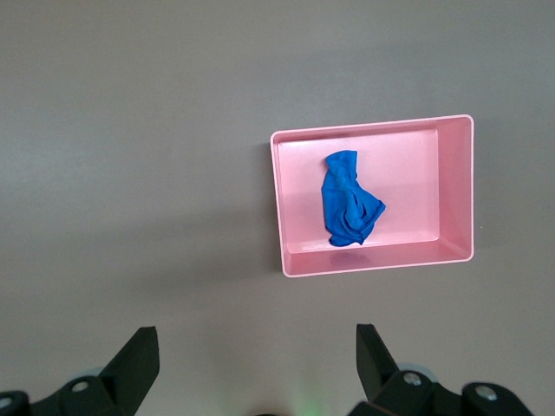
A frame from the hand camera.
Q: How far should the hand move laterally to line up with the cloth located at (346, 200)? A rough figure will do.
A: Estimate: 0.13m right.
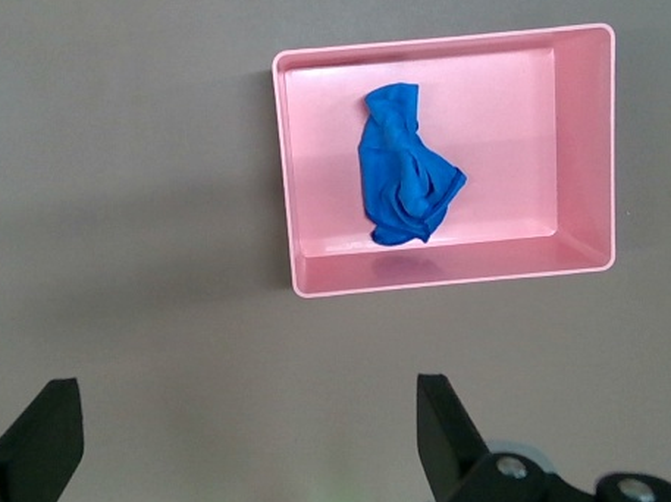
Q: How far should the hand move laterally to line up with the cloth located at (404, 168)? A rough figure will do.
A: Estimate: 0.13m right.
